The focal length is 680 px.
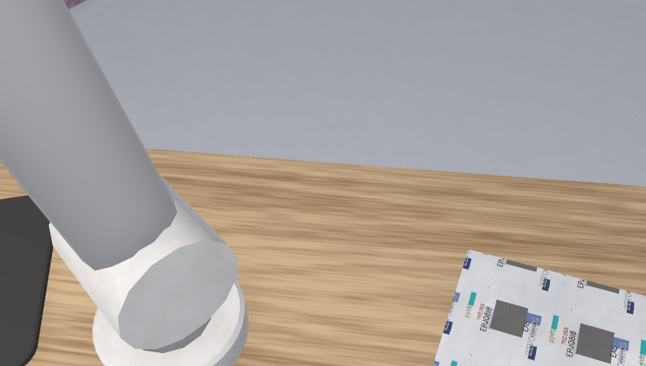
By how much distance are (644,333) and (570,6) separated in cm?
222.8

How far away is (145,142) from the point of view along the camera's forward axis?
86.92 inches

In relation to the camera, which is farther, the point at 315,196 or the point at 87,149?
the point at 315,196

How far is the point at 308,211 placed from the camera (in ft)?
2.440

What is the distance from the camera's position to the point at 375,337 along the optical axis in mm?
636

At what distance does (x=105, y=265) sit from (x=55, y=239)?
0.082m

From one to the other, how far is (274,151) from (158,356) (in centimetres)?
157.4

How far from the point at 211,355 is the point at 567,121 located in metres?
1.839

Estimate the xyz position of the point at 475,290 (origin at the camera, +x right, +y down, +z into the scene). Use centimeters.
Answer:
(14.8, 10.5, 66.4)

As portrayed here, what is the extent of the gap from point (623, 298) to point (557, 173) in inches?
56.67

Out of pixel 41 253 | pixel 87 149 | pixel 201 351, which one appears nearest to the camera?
pixel 87 149

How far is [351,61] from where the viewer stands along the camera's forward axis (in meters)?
2.438

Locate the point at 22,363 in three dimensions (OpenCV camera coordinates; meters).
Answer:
(-0.276, 0.165, 0.628)

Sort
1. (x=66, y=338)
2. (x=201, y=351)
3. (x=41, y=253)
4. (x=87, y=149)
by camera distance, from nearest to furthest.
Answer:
(x=87, y=149) < (x=201, y=351) < (x=66, y=338) < (x=41, y=253)

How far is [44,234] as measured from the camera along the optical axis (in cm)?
72.8

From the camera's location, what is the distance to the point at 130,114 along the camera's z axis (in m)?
2.306

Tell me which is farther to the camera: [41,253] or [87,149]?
[41,253]

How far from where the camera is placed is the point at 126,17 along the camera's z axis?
2701 millimetres

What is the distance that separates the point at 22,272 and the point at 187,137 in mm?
1544

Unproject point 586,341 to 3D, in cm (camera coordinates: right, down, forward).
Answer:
(24.0, 14.4, 62.2)

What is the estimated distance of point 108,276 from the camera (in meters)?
0.498

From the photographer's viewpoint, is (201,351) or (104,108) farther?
(201,351)

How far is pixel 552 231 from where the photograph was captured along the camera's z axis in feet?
2.324
